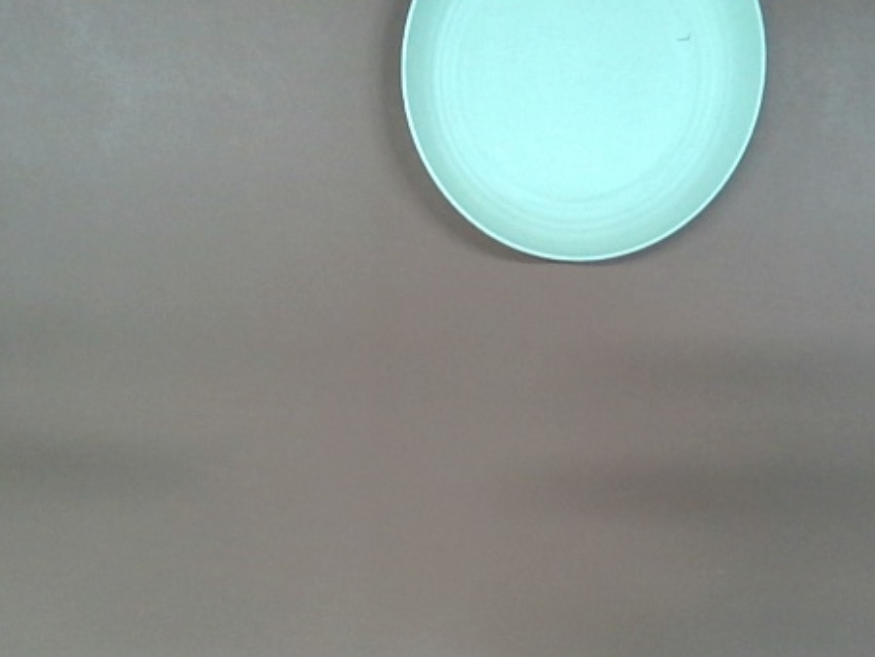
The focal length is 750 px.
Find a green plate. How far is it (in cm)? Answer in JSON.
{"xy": [583, 78], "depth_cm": 48.2}
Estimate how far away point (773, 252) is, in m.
0.52
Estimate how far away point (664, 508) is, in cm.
57.2
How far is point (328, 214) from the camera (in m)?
0.50
